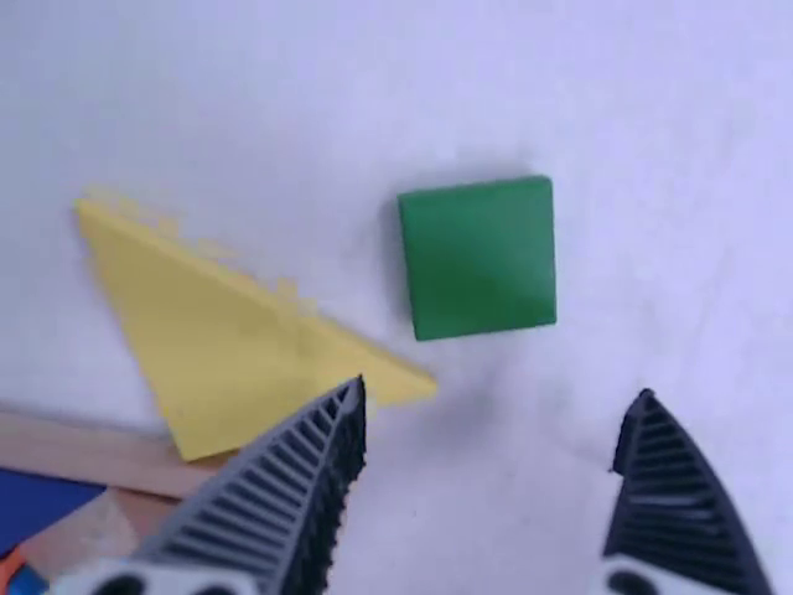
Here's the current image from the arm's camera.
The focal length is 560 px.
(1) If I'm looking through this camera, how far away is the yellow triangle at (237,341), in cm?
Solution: 13.9 centimetres.
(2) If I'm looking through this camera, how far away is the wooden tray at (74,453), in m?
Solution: 0.140 metres.
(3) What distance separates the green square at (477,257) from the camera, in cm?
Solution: 13.1 centimetres.
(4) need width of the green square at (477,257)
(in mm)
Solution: 35 millimetres.
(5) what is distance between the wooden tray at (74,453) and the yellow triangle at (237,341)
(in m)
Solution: 0.049 metres.
